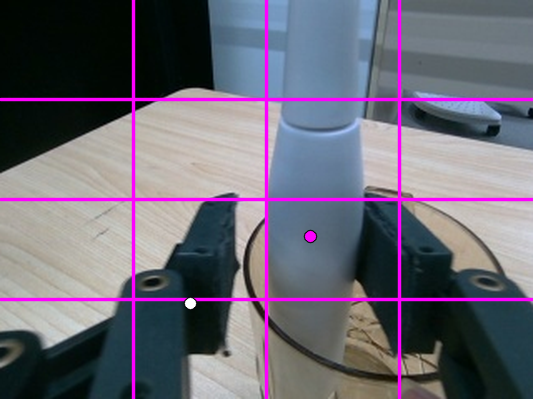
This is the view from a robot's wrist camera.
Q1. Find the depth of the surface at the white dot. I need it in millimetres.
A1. 76mm

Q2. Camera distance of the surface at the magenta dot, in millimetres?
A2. 79mm

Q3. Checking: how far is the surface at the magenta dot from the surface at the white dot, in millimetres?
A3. 29mm

